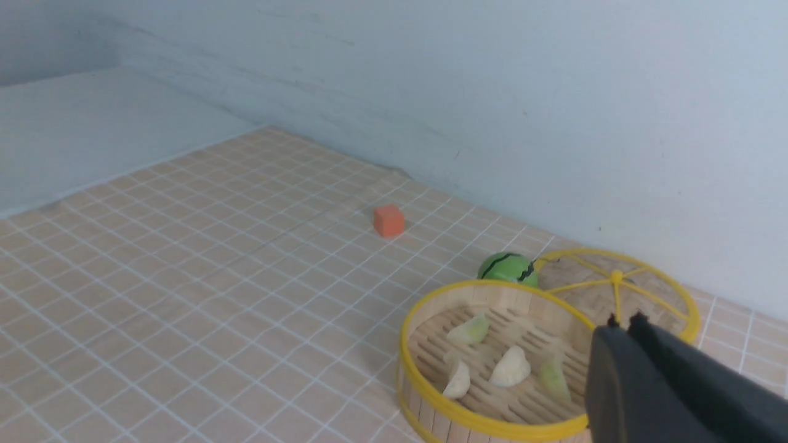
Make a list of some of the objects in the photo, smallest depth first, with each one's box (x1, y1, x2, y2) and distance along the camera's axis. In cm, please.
white garlic bulb: [443, 352, 470, 399], 56.9 cm
white garlic bulb: [489, 346, 531, 388], 59.3 cm
pale green vegetable piece: [539, 354, 571, 401], 59.5 cm
pale green vegetable piece: [447, 312, 490, 345], 65.2 cm
round yellow-rimmed basket: [396, 280, 595, 443], 67.9 cm
green striped ball: [477, 252, 538, 288], 70.0 cm
round yellow-rimmed basket: [534, 249, 701, 343], 74.7 cm
orange block: [374, 204, 405, 237], 85.2 cm

